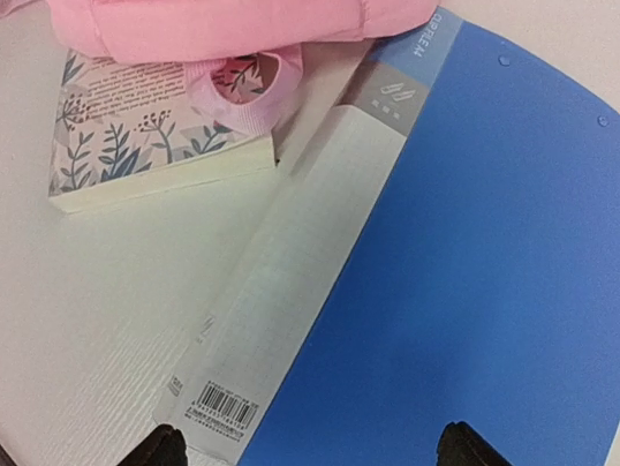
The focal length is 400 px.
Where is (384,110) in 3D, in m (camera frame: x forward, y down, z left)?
(0.220, -0.071, -0.043)

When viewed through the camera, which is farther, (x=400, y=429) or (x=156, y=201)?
(x=156, y=201)

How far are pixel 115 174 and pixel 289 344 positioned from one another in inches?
4.86

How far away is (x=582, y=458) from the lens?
0.542 ft

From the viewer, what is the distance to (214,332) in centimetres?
17.6

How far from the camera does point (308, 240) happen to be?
0.20 m

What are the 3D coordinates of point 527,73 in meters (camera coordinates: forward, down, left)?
(0.242, -0.117, -0.156)

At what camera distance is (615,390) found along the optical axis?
17.8cm

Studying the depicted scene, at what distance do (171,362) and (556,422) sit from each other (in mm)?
209

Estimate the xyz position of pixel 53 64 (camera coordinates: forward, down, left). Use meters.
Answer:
(0.247, -0.133, 0.200)

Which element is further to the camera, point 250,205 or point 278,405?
point 250,205

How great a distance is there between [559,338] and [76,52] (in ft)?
1.17

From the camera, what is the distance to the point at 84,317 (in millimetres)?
188

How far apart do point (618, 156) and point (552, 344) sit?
160mm

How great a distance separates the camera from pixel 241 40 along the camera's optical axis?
18.1 cm

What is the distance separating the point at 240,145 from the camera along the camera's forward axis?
0.635 feet

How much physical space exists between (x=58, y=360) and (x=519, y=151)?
295mm

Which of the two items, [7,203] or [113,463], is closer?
[113,463]

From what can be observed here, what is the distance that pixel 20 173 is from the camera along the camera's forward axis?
0.22 m

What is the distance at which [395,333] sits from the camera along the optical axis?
0.603 feet

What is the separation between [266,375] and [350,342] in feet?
0.14
